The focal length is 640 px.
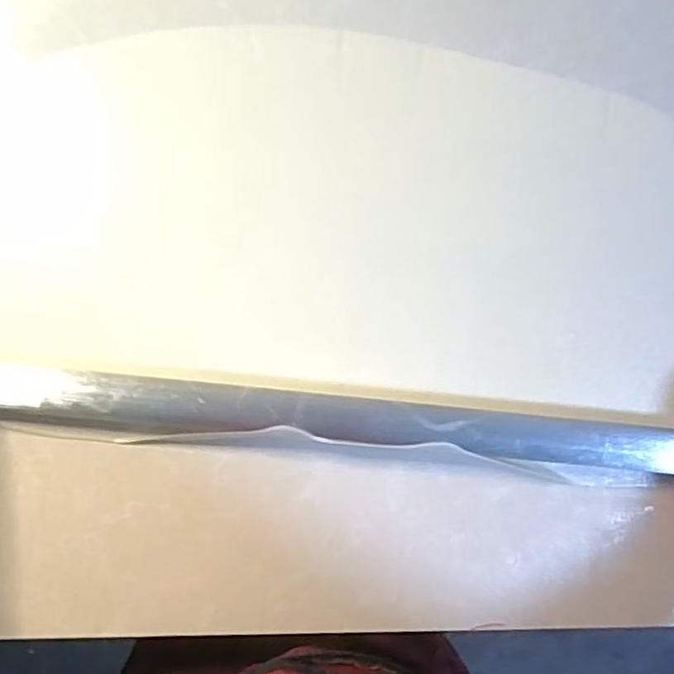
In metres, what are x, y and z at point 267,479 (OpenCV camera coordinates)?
(-0.047, 0.098, 0.418)

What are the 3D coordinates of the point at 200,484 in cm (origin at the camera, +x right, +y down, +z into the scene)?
(-9.2, 10.2, 41.7)

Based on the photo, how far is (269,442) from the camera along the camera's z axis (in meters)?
0.420

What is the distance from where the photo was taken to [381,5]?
42.3 cm

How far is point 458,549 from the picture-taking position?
428mm

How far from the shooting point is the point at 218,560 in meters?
0.420

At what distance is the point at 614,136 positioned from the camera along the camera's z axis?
17.38 inches

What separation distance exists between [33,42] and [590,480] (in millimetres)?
451

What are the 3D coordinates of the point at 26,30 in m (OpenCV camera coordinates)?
(-0.184, -0.175, 0.408)

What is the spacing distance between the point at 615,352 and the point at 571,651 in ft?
4.157

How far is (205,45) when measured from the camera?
1.387 feet

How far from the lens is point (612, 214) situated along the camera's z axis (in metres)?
0.444

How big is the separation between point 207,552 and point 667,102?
42.4cm

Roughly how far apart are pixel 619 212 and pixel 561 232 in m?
0.041

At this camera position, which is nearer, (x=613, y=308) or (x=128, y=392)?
(x=128, y=392)

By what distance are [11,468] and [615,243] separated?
42.7 cm

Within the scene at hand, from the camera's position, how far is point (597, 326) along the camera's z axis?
0.441 meters

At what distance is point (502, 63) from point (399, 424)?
0.233 meters

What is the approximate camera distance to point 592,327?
44.1cm
